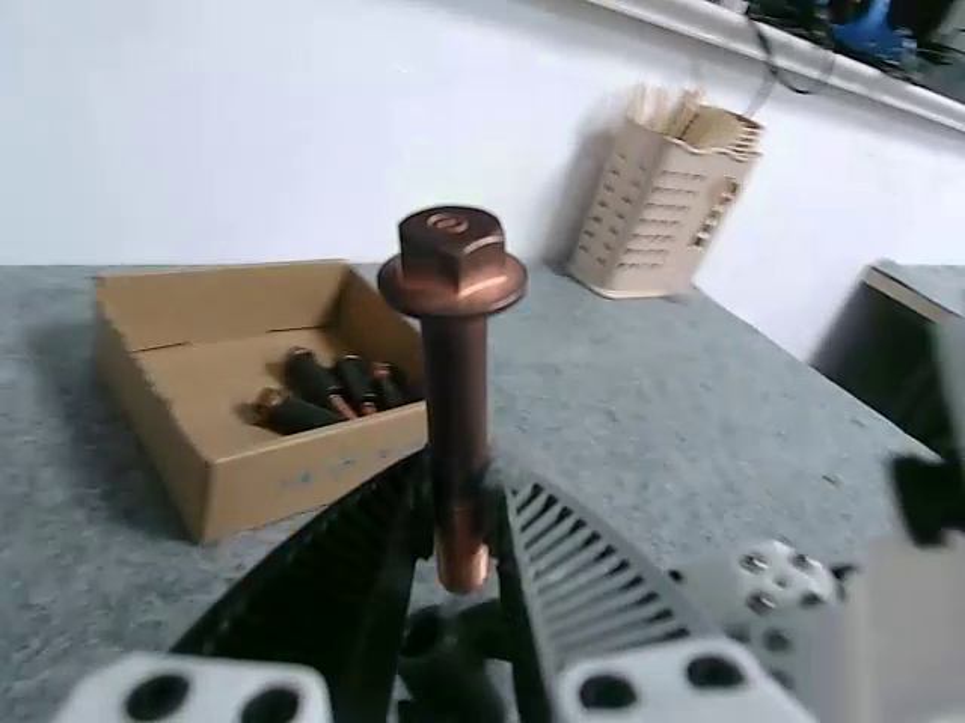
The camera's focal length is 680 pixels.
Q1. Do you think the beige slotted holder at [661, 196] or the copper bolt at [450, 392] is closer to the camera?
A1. It's the copper bolt.

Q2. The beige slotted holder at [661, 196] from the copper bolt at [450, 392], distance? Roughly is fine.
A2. Close to 22 inches.

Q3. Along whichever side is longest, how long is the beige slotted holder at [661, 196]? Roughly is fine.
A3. Around 8 inches long.

